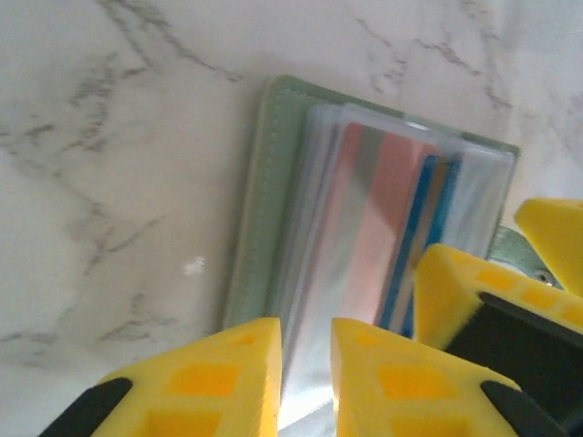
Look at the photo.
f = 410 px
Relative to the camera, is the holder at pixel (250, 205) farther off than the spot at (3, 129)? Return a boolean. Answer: True
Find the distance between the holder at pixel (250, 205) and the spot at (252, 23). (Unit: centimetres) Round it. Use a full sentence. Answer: As the crow flies, the holder at pixel (250, 205) to the spot at (252, 23) is 4 centimeters.
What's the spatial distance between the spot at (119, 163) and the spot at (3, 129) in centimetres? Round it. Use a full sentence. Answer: Between the spot at (119, 163) and the spot at (3, 129), the distance is 2 centimeters.
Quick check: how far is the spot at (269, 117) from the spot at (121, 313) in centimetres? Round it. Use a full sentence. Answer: The spot at (269, 117) and the spot at (121, 313) are 6 centimeters apart.
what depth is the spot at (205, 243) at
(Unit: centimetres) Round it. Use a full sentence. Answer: The estimated depth of the spot at (205, 243) from the camera is 10 centimeters.
